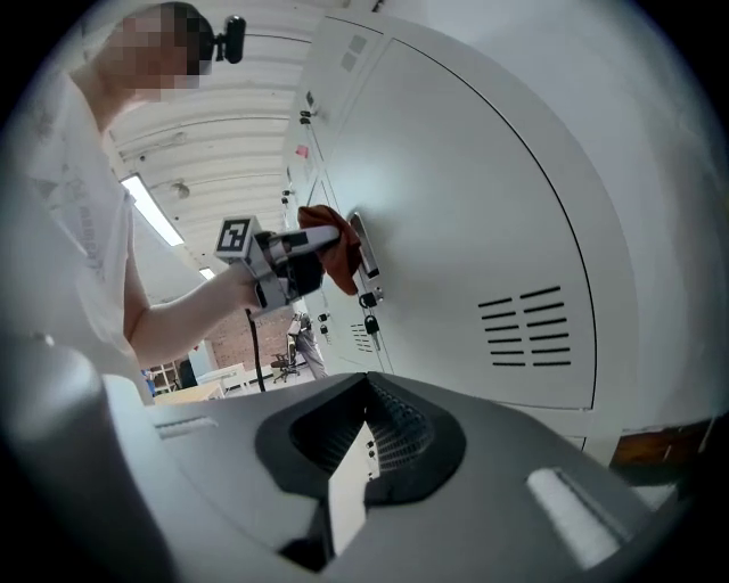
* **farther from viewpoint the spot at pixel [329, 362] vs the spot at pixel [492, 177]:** spot at pixel [329, 362]
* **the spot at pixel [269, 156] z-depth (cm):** 141
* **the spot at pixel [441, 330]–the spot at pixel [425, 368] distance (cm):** 6
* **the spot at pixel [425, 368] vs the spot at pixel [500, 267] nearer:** spot at pixel [500, 267]
